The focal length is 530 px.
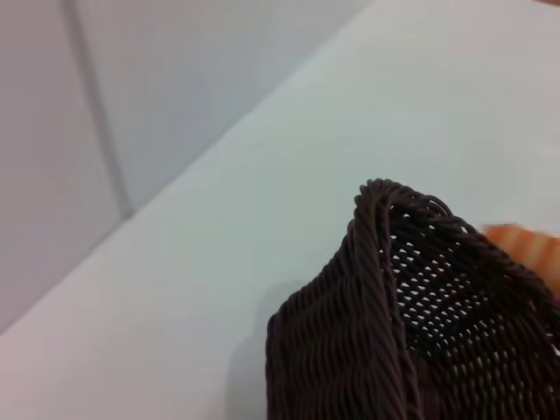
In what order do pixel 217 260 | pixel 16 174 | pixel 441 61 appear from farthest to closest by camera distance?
pixel 441 61
pixel 217 260
pixel 16 174

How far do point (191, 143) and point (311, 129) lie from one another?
0.15 metres

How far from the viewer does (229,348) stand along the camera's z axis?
45.4cm

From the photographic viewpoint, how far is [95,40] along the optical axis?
40.1 cm

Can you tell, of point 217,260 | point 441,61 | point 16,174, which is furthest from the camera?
point 441,61

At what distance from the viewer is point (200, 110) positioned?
545 millimetres

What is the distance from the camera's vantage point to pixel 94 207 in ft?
1.60

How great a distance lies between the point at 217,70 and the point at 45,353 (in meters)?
0.31

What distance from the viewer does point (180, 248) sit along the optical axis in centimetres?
52.2

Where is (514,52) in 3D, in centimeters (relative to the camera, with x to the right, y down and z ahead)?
(31.0, -20.7, 69.7)

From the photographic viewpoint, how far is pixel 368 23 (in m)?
0.75

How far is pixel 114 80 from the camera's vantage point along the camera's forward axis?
434 mm

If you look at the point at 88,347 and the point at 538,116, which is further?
the point at 538,116

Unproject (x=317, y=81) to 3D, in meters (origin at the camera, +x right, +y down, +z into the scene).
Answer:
(0.054, -0.165, 0.674)

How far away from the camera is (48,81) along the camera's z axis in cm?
38.1

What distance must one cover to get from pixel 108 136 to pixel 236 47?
0.17 meters

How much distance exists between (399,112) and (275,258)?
0.25m

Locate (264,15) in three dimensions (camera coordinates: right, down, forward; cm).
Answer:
(-1.0, -20.3, 55.2)

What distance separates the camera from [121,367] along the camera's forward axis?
0.45 metres

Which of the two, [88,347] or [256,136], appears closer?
[88,347]

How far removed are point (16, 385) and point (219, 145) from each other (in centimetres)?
30.6

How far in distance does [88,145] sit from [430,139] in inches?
14.52
